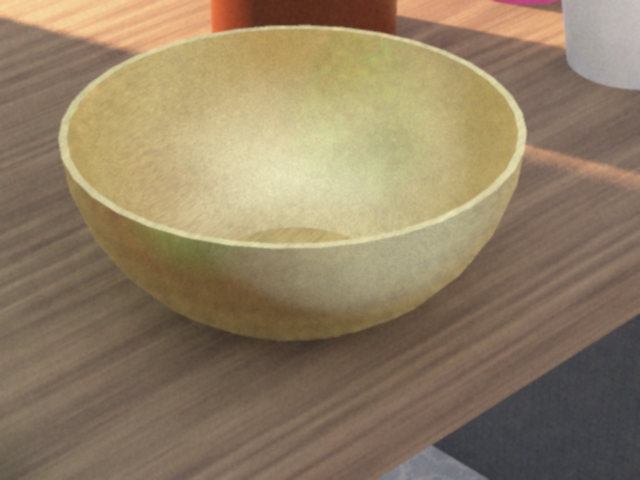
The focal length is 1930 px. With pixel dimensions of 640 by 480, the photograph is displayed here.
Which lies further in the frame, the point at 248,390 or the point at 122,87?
the point at 122,87

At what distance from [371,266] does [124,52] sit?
0.312 metres

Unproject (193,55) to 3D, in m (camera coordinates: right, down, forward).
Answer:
(-0.051, -0.075, 0.786)

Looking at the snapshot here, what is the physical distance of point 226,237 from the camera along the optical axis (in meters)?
0.777

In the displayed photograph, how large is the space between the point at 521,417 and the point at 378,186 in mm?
1250

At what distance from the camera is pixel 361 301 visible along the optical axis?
2.202ft

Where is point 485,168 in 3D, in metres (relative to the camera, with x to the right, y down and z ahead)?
(0.064, -0.028, 0.752)

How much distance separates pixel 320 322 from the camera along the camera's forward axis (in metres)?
0.680

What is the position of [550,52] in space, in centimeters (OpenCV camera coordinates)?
(11.1, -9.0, 93.0)

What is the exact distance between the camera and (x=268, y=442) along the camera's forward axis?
0.671 m

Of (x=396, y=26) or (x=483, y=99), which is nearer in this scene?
(x=483, y=99)

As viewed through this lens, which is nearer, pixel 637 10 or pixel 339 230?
pixel 339 230

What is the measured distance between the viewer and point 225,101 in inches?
31.36

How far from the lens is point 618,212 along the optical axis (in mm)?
802

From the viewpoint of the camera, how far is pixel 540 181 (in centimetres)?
82.4

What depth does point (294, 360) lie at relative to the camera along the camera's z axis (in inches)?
28.05

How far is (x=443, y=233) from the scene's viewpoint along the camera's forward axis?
0.666m

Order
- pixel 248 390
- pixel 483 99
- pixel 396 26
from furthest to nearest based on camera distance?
1. pixel 396 26
2. pixel 483 99
3. pixel 248 390

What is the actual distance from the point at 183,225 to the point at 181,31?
0.664 ft

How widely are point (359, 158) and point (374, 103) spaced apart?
0.92 inches

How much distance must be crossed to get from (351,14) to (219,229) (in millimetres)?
161

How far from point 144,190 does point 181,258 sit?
0.114m

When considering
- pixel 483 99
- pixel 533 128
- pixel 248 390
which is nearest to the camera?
pixel 248 390
